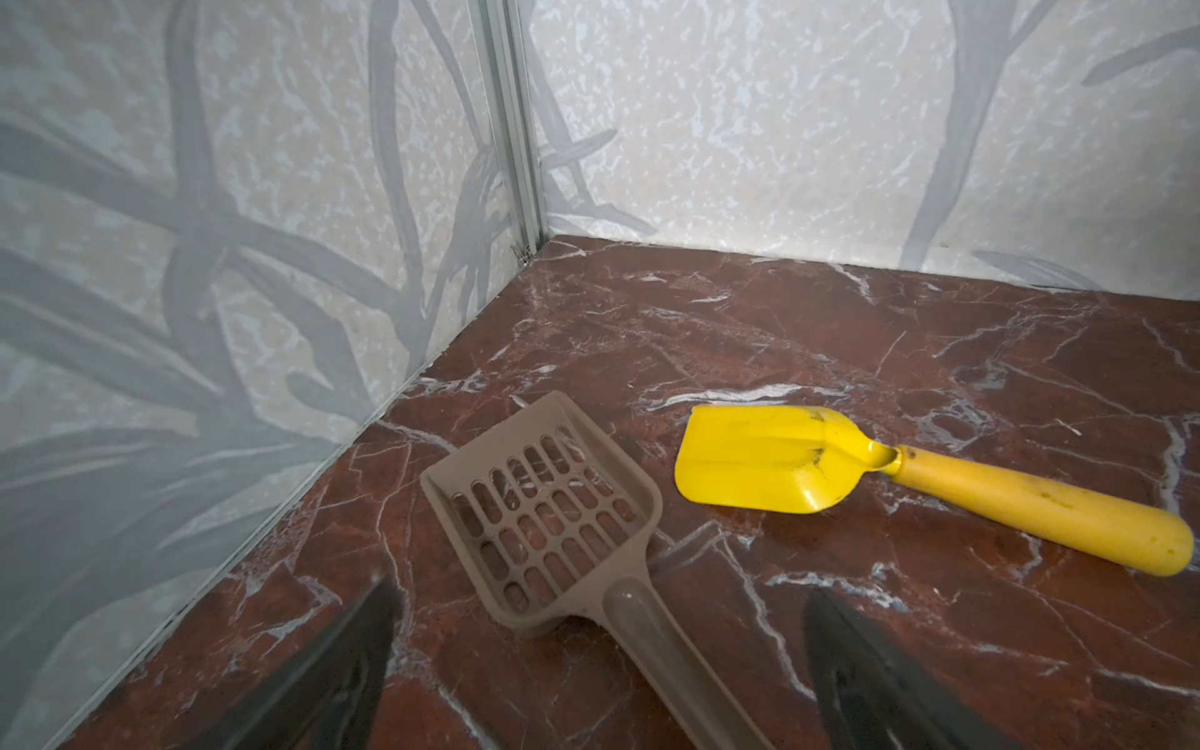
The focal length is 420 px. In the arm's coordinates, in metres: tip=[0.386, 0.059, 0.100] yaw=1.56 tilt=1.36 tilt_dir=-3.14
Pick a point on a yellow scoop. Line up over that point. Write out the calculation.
Yellow scoop: at (766, 461)
Spot straight below the gripper: (613, 737)
Error right in the image ≈ 0.081 m
Error up in the image ≈ 0.093 m
Image right, in the arm's axes = (cos(yaw), sin(yaw)) = (cos(1.56), sin(1.56)) = (0.011, 1.000)
Image up, in the arm's axes = (-sin(yaw), cos(yaw)) = (-1.000, 0.011)
Move = error right × image right + error up × image up = 0.081 × (0.011, 1.000) + 0.093 × (-1.000, 0.011) = (-0.092, 0.082) m
New position = tip + move = (0.386, 0.059) + (-0.092, 0.082) = (0.294, 0.141) m
Distance to move = √((-0.092)² + 0.082²) = 0.123 m
Lined up before moving (within 0.02 m)? 0.123 ≥ 0.02, so no
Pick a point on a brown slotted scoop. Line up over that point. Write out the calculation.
Brown slotted scoop: at (545, 513)
Spot straight below the gripper: (613, 737)
Error right in the image ≈ -0.031 m
Error up in the image ≈ 0.087 m
Image right, in the arm's axes = (cos(yaw), sin(yaw)) = (cos(1.56), sin(1.56)) = (0.011, 1.000)
Image up, in the arm's axes = (-sin(yaw), cos(yaw)) = (-1.000, 0.011)
Move = error right × image right + error up × image up = -0.031 × (0.011, 1.000) + 0.087 × (-1.000, 0.011) = (-0.087, -0.030) m
New position = tip + move = (0.386, 0.059) + (-0.087, -0.030) = (0.299, 0.029) m
Distance to move = √((-0.087)² + (-0.030)²) = 0.092 m
Lined up before moving (within 0.02 m)? 0.092 ≥ 0.02, so no
